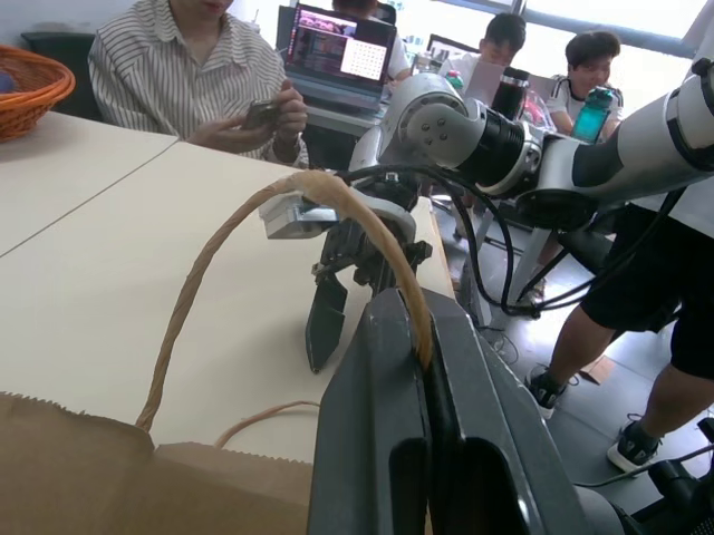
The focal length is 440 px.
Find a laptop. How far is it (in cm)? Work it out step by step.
Location: (338, 52)
Edge pixels: (288, 48), (386, 68)
Span in pixels = sqrt((386 - 288)^2 + (68 - 48)^2) = 100 px
True span: about 27.0 cm
Depth = focal length * true span / span in pixels = 440 * 27.0 / 100 = 118.8 cm
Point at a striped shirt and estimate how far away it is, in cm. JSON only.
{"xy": [152, 88], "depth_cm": 87.9}
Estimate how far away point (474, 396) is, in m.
0.061
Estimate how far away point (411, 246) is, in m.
0.347
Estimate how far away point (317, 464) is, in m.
0.057
